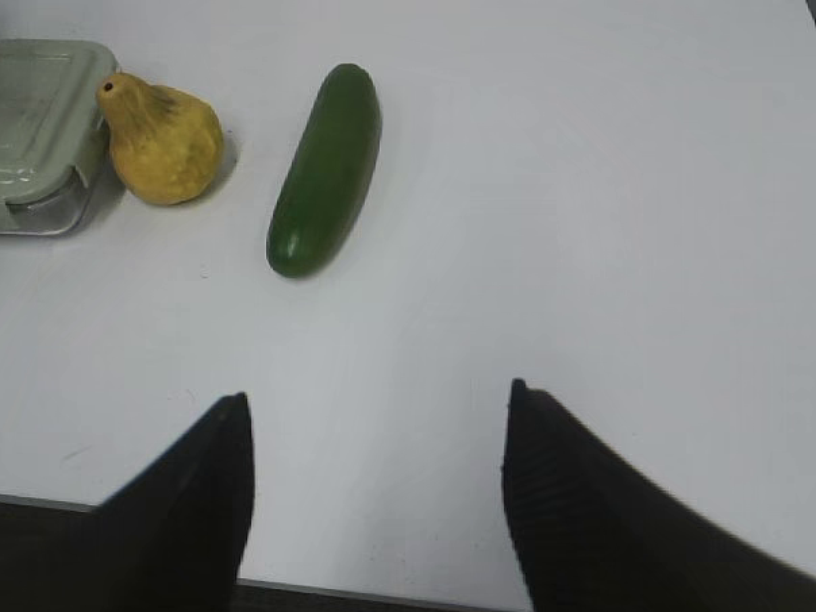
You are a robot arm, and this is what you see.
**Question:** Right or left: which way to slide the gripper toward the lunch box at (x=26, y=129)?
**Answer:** left

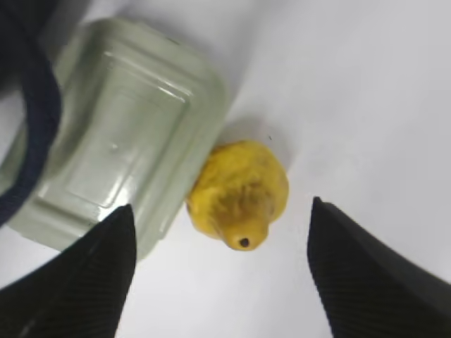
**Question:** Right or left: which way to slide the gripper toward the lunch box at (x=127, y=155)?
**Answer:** left

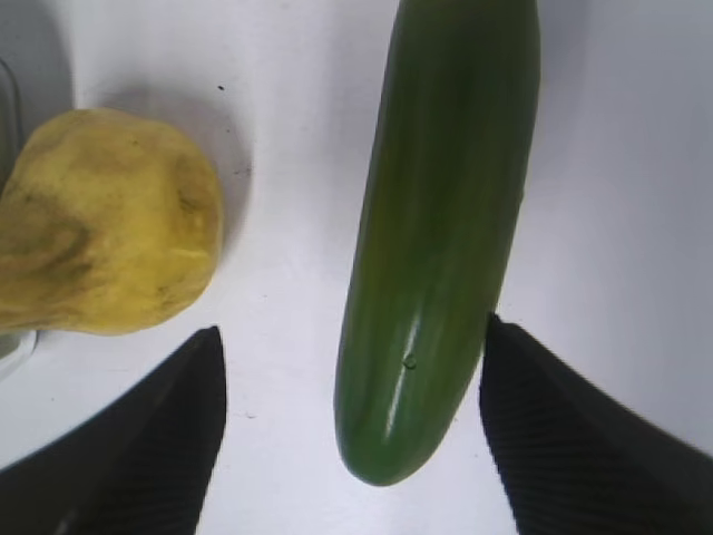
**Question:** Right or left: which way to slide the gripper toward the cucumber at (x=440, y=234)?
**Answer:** right

